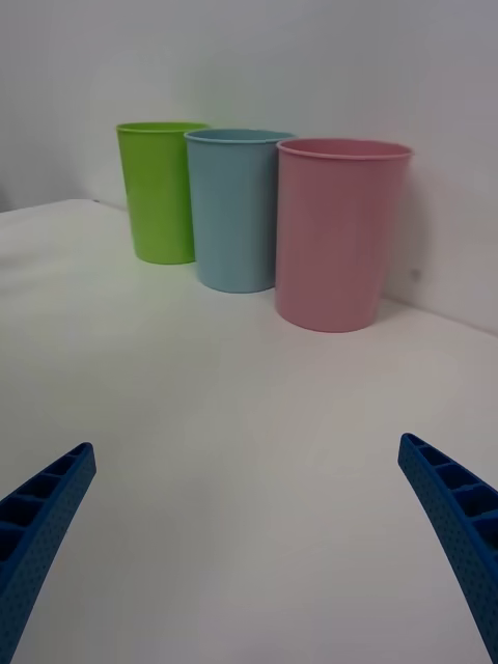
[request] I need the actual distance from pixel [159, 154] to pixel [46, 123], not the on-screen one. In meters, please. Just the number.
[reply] 0.679
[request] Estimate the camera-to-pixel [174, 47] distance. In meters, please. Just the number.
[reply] 0.712
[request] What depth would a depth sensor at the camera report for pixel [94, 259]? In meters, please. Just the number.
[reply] 0.759
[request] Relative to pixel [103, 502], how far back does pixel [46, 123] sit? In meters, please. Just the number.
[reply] 0.770
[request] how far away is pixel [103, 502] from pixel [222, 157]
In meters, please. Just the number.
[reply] 0.431
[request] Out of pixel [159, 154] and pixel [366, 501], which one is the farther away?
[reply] pixel [159, 154]
